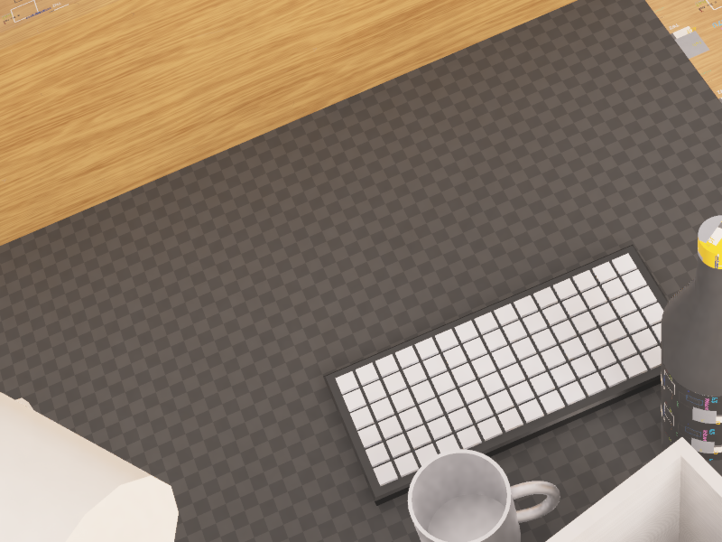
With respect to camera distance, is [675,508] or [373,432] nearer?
[675,508]

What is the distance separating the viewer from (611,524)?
92.2cm

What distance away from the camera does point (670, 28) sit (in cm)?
229.1

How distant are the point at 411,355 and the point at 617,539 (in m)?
0.284

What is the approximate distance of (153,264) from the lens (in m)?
1.297

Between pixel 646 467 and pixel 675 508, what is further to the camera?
pixel 675 508

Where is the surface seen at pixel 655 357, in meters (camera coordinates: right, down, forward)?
(0.248, 0.073, 1.125)

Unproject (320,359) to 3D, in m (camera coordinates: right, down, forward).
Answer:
(-0.036, 0.080, 1.204)

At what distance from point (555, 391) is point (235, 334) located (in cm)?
30.5

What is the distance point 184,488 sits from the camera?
116.1 centimetres

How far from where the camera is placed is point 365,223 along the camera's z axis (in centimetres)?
127.6

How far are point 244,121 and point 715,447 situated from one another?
0.574 m

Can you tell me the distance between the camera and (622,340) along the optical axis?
1.139m

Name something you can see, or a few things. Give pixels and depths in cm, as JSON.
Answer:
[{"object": "keyboard", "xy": [504, 371], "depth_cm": 114.4}]

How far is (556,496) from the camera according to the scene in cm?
103.7

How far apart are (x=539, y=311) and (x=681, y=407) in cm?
21.1

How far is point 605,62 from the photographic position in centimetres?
132.6

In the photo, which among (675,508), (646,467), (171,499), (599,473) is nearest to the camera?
(171,499)
